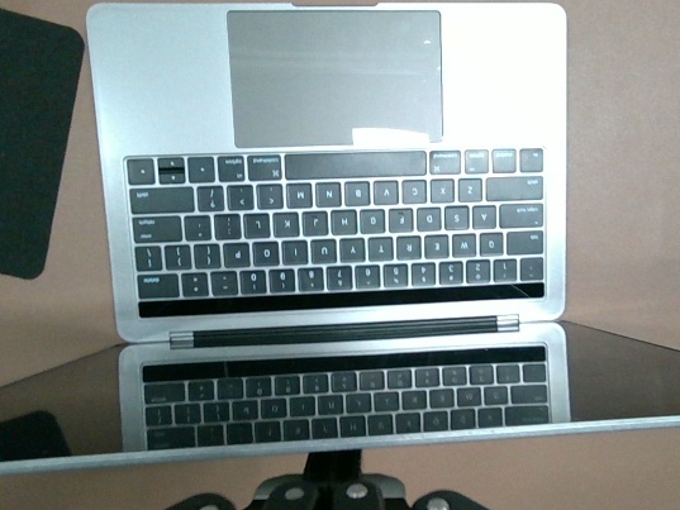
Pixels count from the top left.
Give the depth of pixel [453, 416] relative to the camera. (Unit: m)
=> The distance from the camera to pixel [453, 416] is 0.178 m.
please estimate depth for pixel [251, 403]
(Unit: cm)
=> Pixel [251, 403] has a depth from the camera of 21.0 cm.
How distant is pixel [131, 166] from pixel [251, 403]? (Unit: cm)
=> The estimated distance from pixel [131, 166] to pixel [251, 403] is 18.6 cm.
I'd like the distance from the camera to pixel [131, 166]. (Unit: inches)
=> Looking through the camera, pixel [131, 166] is about 12.5 in away.
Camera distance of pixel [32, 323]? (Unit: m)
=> The distance from the camera to pixel [32, 323] is 0.330 m.
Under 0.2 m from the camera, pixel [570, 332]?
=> No.
